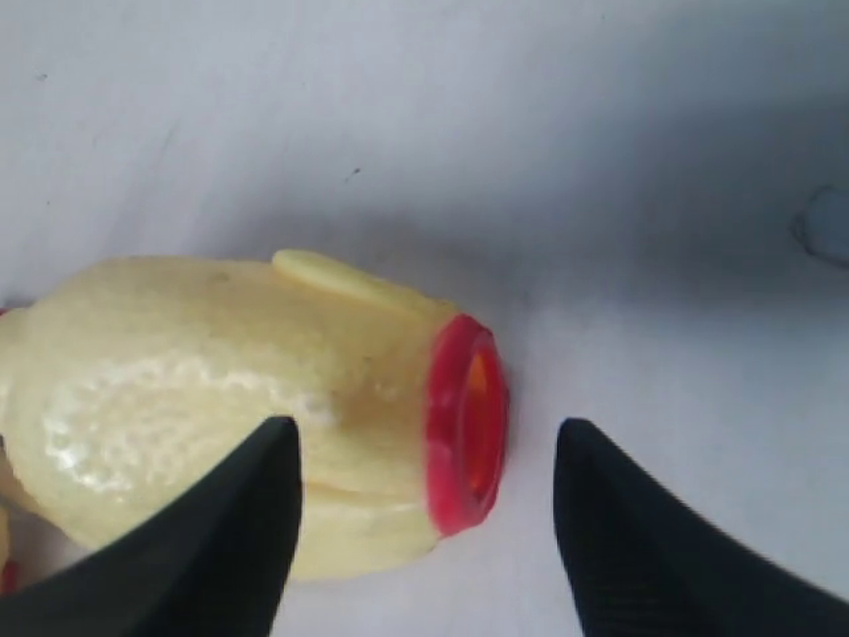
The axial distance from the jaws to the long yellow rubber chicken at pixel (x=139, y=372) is 3cm.
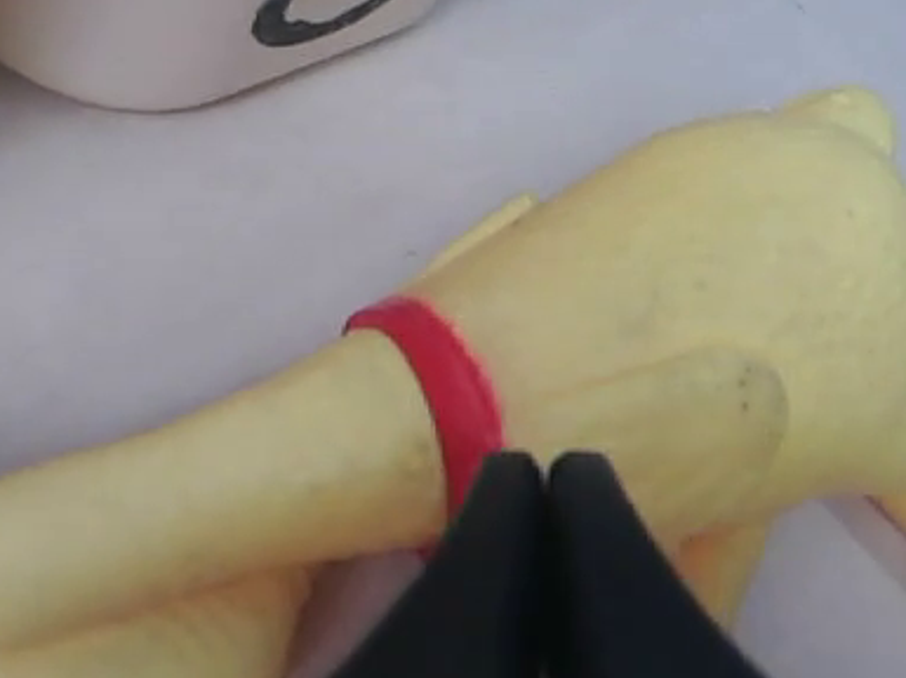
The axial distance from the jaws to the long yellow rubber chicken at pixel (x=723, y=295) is 9cm.
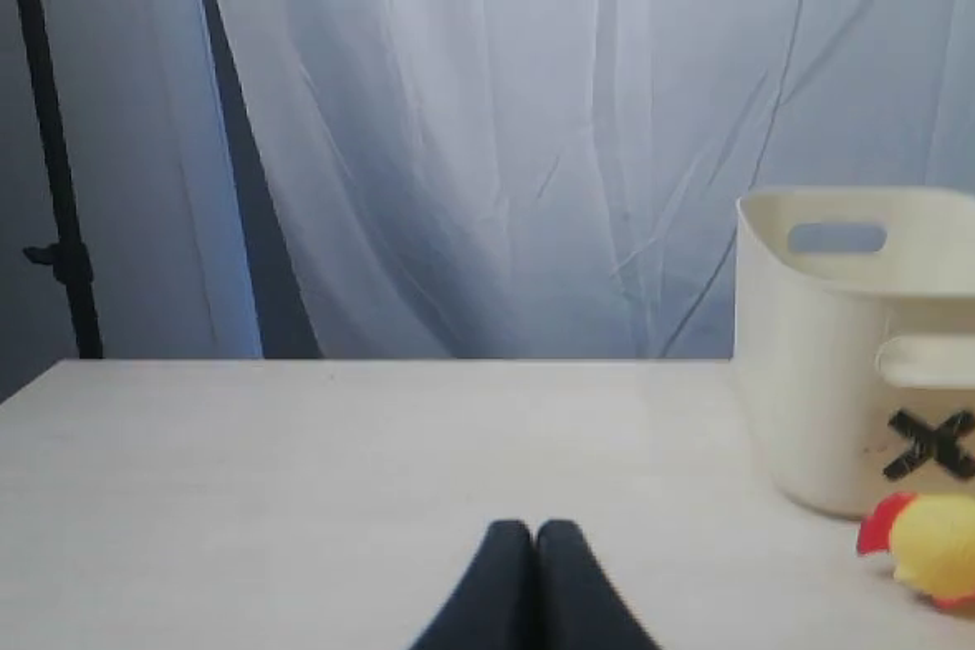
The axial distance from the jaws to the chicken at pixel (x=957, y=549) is 24cm.
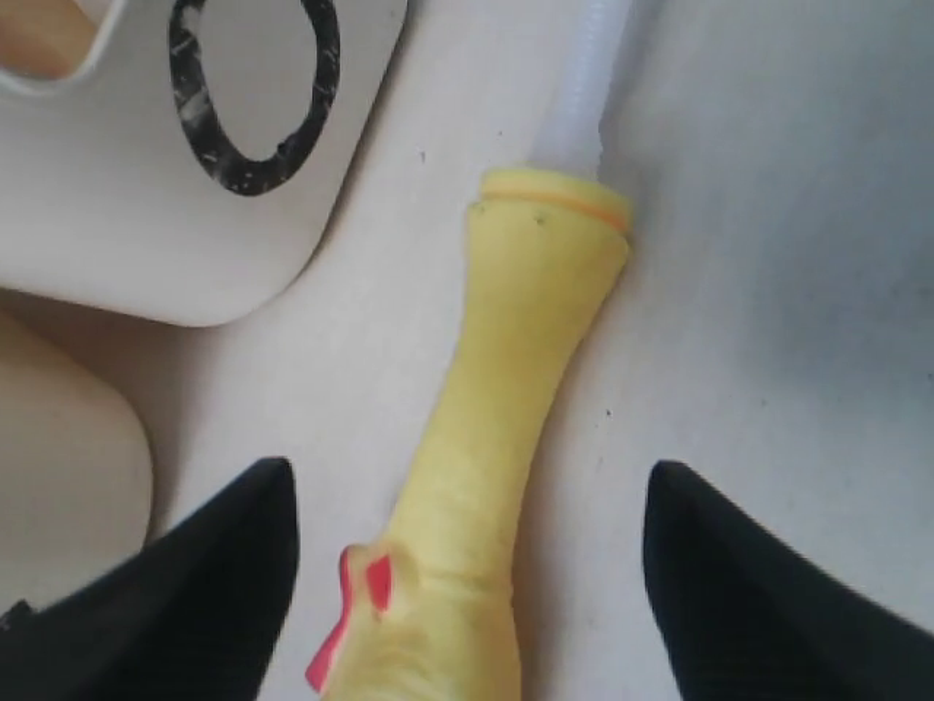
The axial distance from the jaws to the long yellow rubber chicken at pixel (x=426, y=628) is 2cm.
